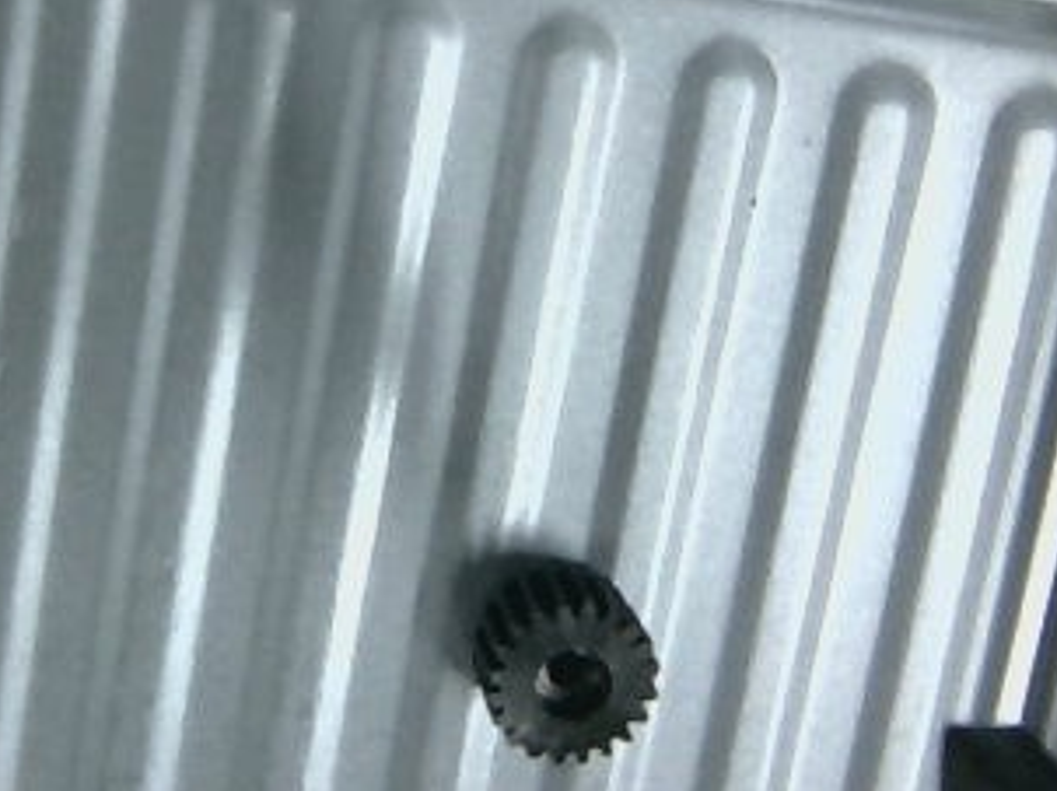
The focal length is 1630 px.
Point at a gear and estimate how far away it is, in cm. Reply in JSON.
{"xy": [565, 652], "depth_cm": 19.8}
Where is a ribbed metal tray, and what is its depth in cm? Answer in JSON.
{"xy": [204, 180], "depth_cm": 19.6}
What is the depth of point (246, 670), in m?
0.206
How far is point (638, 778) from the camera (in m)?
0.212
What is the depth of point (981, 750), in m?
0.138
